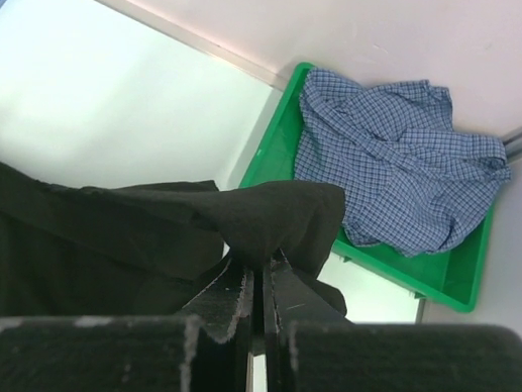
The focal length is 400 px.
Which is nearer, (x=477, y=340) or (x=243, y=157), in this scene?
(x=477, y=340)

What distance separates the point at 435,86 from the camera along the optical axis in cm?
57.3

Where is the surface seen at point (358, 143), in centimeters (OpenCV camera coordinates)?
(14.2, -7.6, 57.7)

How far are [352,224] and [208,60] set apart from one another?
0.337 meters

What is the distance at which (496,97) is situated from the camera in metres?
0.551

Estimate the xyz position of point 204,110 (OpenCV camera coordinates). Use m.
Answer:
(-0.084, -0.127, 0.592)

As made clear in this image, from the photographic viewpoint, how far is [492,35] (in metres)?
0.471

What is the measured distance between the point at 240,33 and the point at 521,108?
42.4cm

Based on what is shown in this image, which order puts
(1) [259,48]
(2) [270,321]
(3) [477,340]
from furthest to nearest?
1. (1) [259,48]
2. (2) [270,321]
3. (3) [477,340]

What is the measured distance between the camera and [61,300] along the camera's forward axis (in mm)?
460

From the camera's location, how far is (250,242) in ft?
0.394

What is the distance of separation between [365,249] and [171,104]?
1.173ft

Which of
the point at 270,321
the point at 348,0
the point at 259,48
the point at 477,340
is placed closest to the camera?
the point at 477,340

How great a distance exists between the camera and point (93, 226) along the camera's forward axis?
1.617ft

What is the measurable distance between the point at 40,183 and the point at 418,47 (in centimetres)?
51.5

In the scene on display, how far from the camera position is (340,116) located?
58.7cm

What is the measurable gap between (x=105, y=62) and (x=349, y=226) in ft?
1.395

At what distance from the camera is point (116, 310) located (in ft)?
1.565

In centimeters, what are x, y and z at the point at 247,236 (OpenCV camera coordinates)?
(-0.4, 1.2, 12.1)

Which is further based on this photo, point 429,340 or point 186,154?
point 186,154

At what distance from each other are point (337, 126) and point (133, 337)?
1.879ft

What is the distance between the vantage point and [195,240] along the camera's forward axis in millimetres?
522

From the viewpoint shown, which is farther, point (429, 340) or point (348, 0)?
point (348, 0)
